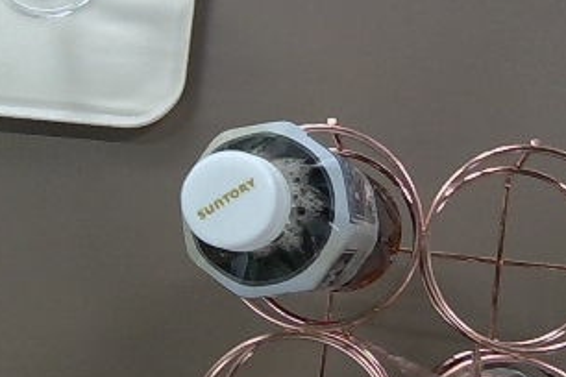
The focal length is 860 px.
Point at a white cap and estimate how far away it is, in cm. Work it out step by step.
Position in the image: (233, 193)
Edges: (182, 188), (287, 214)
Apparent size = sqrt((287 - 182)^2 + (214 - 188)^2) = 108 px
Physical size: about 3.9 cm
Depth = focal length * physical size / apparent size = 860 * 3.9 / 108 = 31.1 cm
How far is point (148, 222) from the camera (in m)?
0.534
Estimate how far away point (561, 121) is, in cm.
56.3
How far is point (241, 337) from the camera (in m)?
0.526
